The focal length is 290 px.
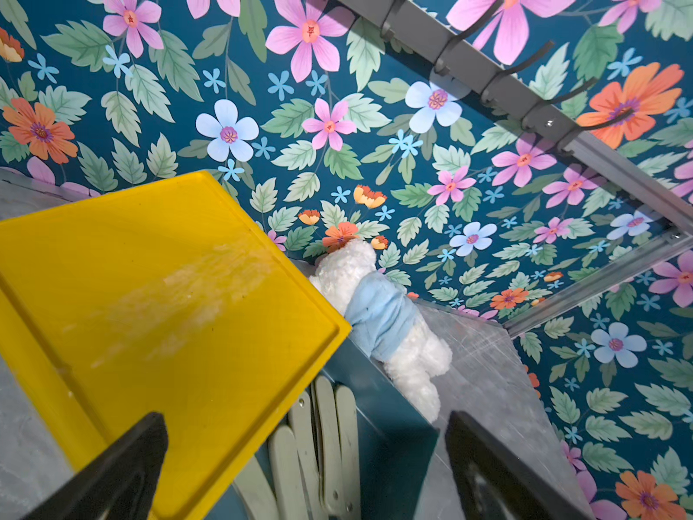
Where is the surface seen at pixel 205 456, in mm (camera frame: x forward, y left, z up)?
(148, 77, -100)

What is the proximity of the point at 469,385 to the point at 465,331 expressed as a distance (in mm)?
145

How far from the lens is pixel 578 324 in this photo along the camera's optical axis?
780 millimetres

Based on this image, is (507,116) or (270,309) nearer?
(270,309)

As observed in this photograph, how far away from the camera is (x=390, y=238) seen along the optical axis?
23.59 inches

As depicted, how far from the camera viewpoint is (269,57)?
1.149ft

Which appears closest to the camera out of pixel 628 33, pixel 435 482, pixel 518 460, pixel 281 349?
pixel 518 460

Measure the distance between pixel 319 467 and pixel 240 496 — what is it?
0.065 m

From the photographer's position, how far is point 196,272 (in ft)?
0.666

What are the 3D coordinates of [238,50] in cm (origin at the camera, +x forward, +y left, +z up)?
(33.8, 13.2, 23.8)

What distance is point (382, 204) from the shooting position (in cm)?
53.6

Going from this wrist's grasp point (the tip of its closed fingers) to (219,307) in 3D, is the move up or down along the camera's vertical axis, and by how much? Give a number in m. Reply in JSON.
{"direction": "up", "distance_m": 0.020}

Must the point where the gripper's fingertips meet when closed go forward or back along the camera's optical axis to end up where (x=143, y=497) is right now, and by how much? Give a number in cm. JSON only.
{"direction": "back", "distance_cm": 2.1}

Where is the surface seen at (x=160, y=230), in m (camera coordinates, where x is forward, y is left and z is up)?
(0.206, 0.142, 0.021)

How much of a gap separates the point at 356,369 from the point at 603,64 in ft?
1.555

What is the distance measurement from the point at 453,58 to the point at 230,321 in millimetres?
365

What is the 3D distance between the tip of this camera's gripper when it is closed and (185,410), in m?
0.104

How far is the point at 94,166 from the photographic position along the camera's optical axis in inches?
15.90

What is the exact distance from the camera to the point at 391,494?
23.5cm

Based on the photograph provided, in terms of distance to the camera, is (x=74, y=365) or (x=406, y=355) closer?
(x=74, y=365)

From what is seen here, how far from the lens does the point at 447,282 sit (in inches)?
28.56

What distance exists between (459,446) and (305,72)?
0.400m

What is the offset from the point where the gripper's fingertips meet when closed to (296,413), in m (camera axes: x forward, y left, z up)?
(0.149, 0.033, -0.071)

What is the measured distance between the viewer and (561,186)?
0.560m

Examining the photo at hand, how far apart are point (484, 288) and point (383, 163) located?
1.475 ft

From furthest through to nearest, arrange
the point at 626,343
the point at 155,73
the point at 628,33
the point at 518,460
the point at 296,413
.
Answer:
the point at 626,343 → the point at 628,33 → the point at 155,73 → the point at 296,413 → the point at 518,460
